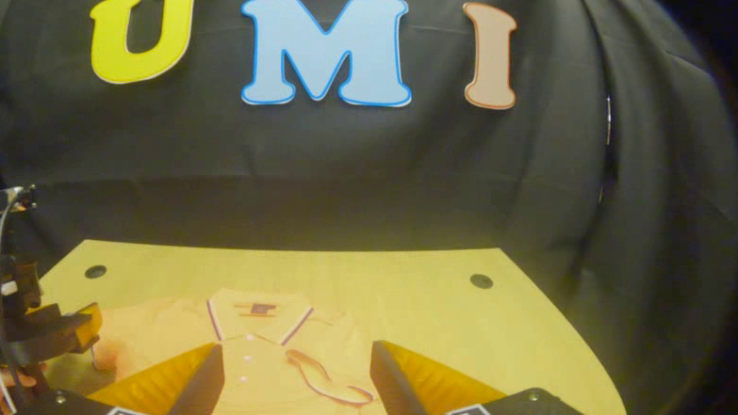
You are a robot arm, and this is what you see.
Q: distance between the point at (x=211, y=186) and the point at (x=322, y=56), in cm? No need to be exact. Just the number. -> 40
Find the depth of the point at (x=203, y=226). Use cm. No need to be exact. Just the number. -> 62
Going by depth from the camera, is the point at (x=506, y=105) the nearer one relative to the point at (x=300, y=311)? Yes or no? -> No
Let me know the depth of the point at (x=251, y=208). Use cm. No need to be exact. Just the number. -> 63
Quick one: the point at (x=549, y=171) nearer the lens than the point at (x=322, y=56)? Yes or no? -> No
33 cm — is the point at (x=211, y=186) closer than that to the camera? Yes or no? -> No
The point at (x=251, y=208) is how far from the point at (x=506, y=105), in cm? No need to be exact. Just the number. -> 66
